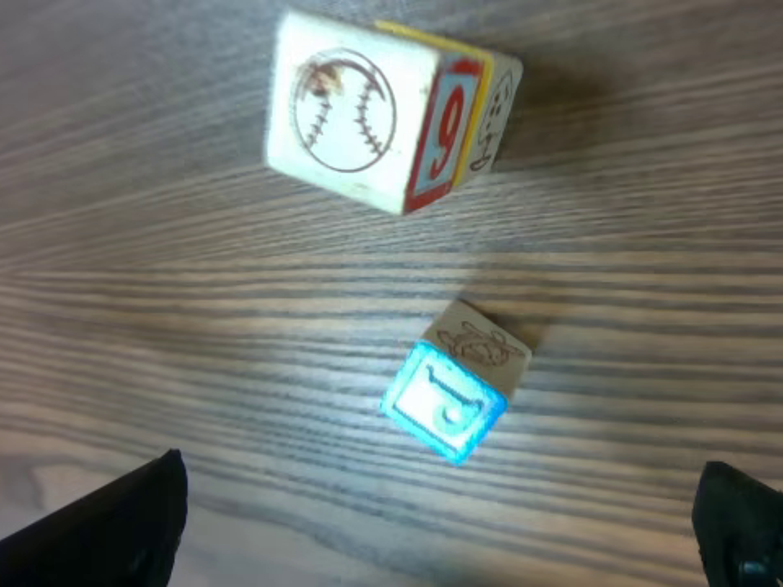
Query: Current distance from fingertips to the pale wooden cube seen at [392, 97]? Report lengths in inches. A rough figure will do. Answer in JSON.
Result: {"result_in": 3}
